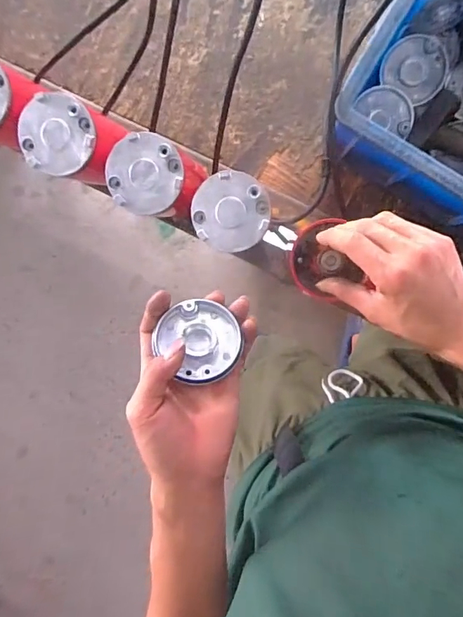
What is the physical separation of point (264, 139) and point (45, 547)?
1.77 metres

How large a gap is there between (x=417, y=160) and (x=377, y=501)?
0.31 m

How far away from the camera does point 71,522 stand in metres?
1.72

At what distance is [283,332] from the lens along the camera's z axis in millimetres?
1427

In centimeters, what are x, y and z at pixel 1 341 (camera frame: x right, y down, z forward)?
(-77.2, 11.2, 147.7)

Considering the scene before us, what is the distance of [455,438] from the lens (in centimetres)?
40.4

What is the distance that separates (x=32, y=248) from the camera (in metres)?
1.48

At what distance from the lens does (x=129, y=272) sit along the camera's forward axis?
152.1cm

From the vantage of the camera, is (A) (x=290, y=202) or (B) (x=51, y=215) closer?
(A) (x=290, y=202)

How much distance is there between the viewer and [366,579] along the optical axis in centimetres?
29.0

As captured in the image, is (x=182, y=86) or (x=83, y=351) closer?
(x=182, y=86)

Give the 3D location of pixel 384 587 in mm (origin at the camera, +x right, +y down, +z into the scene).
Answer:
(98, 179, 282)

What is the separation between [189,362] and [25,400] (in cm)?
141.1

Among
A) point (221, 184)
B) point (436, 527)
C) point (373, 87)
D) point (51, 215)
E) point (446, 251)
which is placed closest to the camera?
point (436, 527)

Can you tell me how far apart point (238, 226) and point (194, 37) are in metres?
0.30

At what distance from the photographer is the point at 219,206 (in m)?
0.42

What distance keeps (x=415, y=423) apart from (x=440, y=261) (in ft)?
0.55

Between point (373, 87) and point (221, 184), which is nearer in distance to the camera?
point (221, 184)

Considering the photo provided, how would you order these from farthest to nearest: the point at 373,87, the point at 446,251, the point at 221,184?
the point at 373,87
the point at 221,184
the point at 446,251

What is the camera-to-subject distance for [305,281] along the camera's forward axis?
1.470 ft

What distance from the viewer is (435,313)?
356 millimetres

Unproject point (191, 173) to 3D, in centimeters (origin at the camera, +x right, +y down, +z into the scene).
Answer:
(-5.2, -17.4, 56.6)

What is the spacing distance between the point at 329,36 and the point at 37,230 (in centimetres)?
120.4
